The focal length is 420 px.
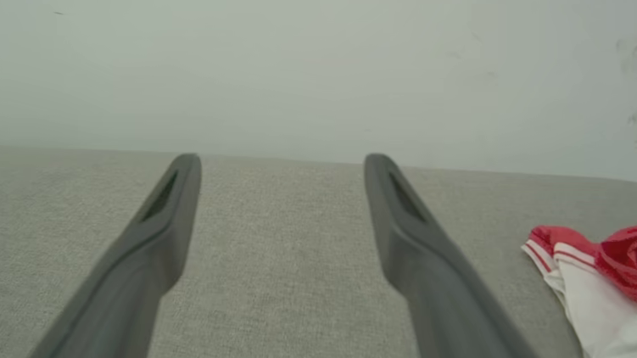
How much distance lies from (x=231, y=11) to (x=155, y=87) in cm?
18.1

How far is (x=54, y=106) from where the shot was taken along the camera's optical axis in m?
0.670

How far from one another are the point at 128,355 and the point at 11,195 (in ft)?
1.450

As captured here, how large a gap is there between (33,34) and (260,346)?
2.156 feet

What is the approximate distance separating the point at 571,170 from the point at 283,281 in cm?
50.9

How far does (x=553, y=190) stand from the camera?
1.438ft

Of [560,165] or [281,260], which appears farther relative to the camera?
[560,165]

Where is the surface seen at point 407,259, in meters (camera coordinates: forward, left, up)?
(0.084, -0.017, -0.015)

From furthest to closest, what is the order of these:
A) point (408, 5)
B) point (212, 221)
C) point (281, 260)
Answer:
1. point (408, 5)
2. point (212, 221)
3. point (281, 260)

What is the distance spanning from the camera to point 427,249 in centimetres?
8.2

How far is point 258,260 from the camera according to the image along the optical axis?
318mm

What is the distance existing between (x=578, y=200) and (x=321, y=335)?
0.993 ft

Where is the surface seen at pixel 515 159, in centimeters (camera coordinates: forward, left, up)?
(62.3, -28.1, 3.1)

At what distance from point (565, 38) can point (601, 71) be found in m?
0.067

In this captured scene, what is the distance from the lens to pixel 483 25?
54.2 centimetres

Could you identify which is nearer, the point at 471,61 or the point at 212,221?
the point at 212,221

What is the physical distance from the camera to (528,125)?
59.7 cm

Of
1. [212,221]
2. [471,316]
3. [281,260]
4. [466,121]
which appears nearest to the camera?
[471,316]

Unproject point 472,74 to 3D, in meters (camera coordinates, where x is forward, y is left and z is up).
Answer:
(0.574, -0.207, 0.145)

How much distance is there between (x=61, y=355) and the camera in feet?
0.185

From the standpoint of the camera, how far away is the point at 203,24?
0.578 metres

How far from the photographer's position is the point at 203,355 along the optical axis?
247 millimetres
